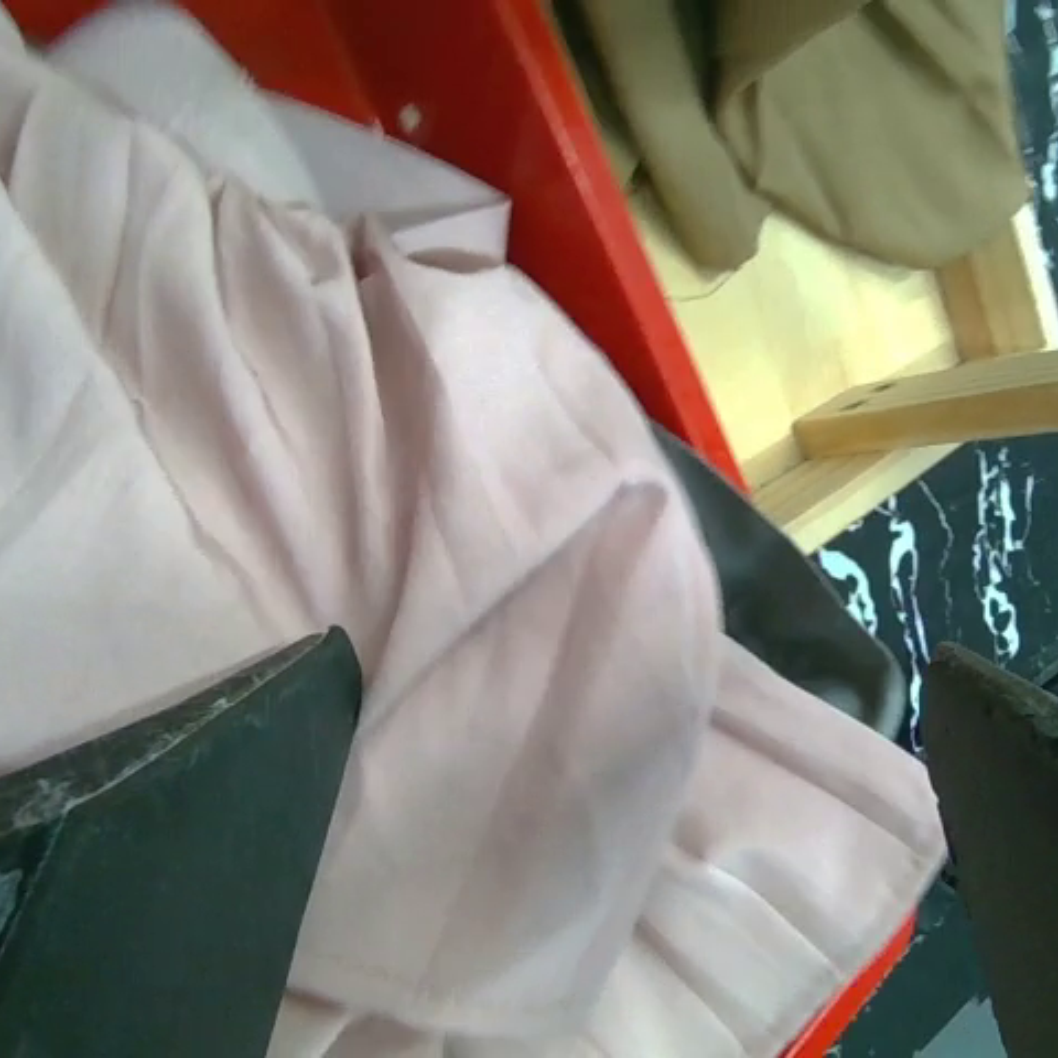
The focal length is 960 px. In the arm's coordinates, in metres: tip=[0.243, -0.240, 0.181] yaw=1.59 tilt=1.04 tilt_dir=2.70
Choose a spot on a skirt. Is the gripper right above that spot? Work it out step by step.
Skirt: at (278, 439)
Where the gripper would land: (556, 640)
Offset right in the image ≈ -0.039 m
Offset up in the image ≈ 0.036 m
Image right, in the arm's axes = (cos(yaw), sin(yaw)) = (cos(1.59), sin(1.59)) = (-0.019, 1.000)
Image up, in the arm's axes = (-sin(yaw), cos(yaw)) = (-1.000, -0.019)
Move = offset right × image right + offset up × image up = -0.039 × (-0.019, 1.000) + 0.036 × (-1.000, -0.019) = (-0.035, -0.040) m
Goal = tip + move = (0.243, -0.240) + (-0.035, -0.040) = (0.208, -0.280) m
Length of the move = √((-0.035)² + (-0.040)²) = 0.053 m
Lined up (within 0.02 m)? 0.053 ≥ 0.02, so no
